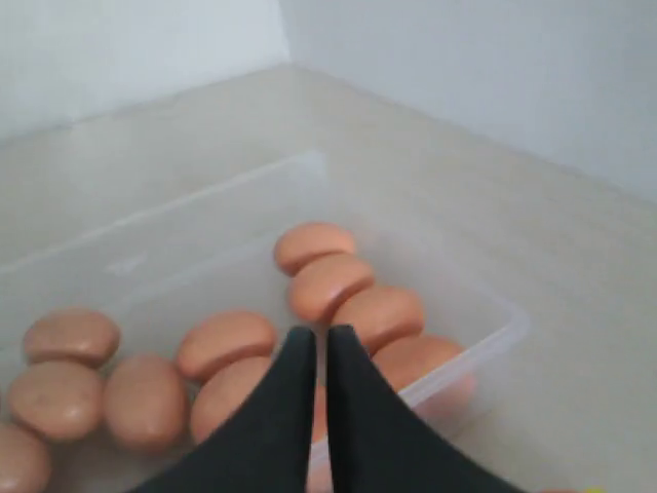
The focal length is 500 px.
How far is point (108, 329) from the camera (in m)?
0.317
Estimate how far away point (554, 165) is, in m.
0.482
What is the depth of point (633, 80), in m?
0.378
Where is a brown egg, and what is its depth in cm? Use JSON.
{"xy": [145, 403], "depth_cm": 26.4}
